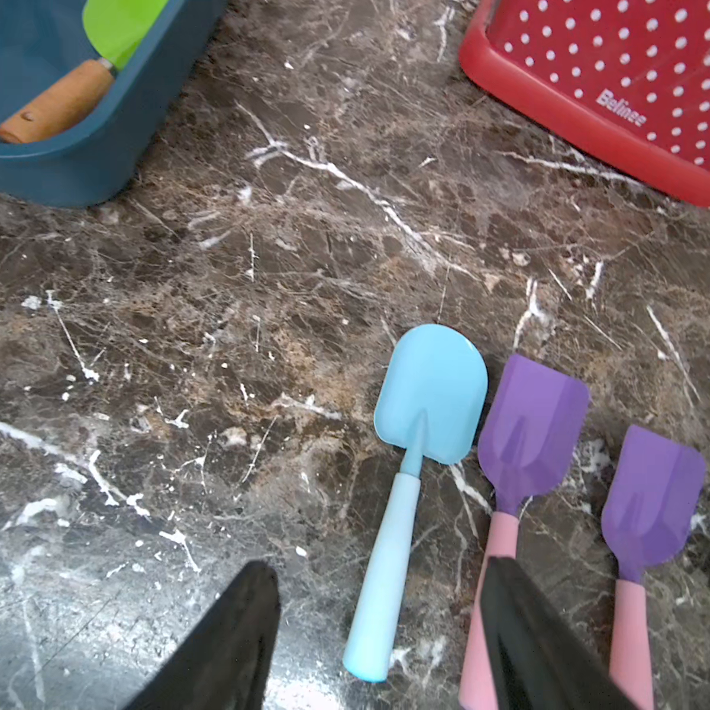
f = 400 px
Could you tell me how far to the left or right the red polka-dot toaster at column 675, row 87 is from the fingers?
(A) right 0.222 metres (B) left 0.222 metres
A
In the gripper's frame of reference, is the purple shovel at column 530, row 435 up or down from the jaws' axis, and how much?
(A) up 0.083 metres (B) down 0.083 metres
B
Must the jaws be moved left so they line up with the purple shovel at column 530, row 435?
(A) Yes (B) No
B
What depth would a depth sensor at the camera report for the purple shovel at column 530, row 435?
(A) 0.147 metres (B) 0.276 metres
B
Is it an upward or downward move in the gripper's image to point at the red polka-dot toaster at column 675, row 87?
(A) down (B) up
B
